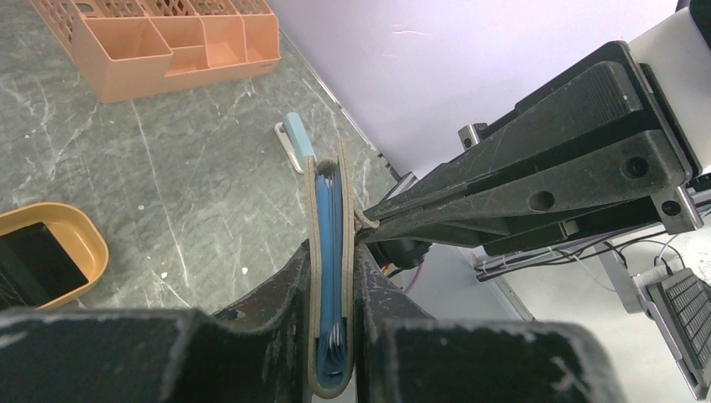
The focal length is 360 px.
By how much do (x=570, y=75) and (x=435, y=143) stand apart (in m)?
0.674

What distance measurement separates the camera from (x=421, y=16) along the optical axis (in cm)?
70.1

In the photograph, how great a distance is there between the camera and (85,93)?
487mm

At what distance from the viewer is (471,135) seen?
21.2cm

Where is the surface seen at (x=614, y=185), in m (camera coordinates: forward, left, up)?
(0.132, -0.096, 0.007)

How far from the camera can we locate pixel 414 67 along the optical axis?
755 millimetres

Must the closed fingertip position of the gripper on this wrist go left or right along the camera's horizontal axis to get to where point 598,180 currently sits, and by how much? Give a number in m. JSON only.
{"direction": "right", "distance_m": 0.098}

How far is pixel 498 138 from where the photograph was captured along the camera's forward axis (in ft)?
0.504

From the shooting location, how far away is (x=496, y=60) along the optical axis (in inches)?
26.48

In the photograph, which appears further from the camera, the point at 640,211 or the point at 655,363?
the point at 655,363

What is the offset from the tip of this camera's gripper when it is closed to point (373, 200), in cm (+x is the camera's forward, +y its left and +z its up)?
(61.2, -4.6, 2.5)

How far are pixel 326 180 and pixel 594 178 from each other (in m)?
0.101

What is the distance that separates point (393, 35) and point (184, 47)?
16.12 inches

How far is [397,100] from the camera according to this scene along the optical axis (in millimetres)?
810

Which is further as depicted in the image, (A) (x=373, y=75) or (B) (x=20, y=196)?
(A) (x=373, y=75)

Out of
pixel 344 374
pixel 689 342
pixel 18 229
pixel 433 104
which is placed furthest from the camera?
pixel 433 104

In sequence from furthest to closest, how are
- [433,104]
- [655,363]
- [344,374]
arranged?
1. [655,363]
2. [433,104]
3. [344,374]

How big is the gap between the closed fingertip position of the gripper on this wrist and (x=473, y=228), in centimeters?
6.9

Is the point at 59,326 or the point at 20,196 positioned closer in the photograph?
the point at 59,326

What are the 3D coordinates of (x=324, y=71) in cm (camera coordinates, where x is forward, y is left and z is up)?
(86.9, 7.3, 31.7)

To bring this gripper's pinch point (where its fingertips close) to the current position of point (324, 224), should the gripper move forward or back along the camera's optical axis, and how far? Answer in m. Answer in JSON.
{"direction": "back", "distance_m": 0.036}

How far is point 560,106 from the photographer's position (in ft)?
0.463

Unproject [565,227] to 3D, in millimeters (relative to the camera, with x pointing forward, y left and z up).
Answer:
(168, -99, -11)

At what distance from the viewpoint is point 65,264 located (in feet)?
1.286

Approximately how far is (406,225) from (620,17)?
2.079 feet

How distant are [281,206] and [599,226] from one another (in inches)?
19.86

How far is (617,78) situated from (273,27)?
660mm
